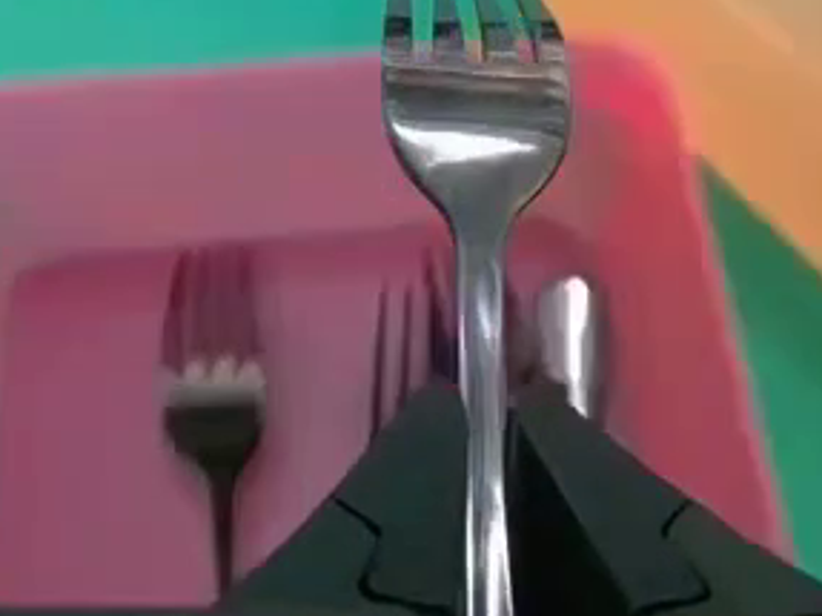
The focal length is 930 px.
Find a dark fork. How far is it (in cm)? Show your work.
Pixel: (213, 391)
Edges: (214, 250), (214, 577)
Apparent span = 577 - 250 = 327 px
True span ≈ 8.6 cm
Distance from the camera = focal length × true span / apparent span = 930 × 8.6 / 327 = 24.5 cm
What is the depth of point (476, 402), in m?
0.096
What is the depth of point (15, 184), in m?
0.233
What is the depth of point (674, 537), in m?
0.068
